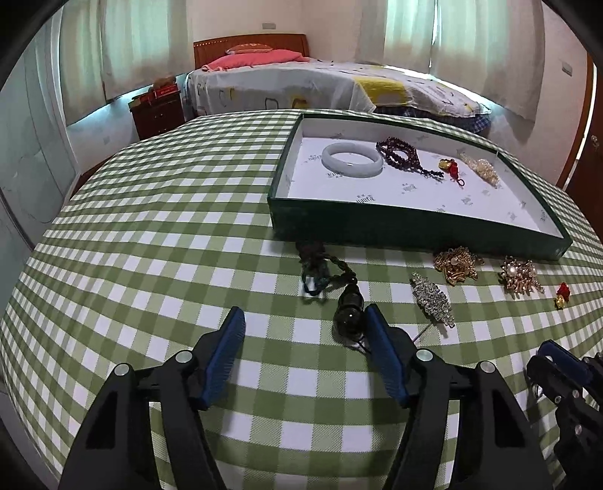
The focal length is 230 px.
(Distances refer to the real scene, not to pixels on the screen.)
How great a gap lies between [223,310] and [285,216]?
0.230 ft

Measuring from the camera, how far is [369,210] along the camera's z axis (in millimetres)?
136

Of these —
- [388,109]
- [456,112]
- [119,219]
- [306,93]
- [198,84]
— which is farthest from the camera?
[198,84]

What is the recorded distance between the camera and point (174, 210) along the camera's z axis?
19.2 centimetres

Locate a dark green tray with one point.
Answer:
(415, 234)

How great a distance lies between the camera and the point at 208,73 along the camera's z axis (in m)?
1.239

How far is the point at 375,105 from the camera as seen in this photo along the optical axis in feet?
1.590

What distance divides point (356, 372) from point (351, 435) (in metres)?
0.034

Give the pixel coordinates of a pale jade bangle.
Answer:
(352, 159)

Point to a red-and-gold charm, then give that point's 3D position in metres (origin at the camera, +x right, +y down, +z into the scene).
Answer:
(450,168), at (0.187, -0.107, 0.238)

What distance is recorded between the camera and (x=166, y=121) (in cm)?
149.5

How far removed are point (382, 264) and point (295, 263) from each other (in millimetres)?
59

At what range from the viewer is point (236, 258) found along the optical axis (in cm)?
15.4

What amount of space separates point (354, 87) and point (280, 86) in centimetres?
33.8

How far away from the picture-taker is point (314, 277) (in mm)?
136

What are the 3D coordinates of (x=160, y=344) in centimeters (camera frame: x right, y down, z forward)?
(-8.6, 5.5, 10.9)

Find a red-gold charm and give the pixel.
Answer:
(562,296)

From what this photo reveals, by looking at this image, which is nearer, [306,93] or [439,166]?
[439,166]

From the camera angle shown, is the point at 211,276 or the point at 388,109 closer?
the point at 211,276

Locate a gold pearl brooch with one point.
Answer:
[522, 277]

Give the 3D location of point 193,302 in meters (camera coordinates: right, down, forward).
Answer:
(-0.069, 0.031, 0.130)

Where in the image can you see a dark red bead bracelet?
[398, 150]

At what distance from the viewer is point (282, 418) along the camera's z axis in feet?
0.291
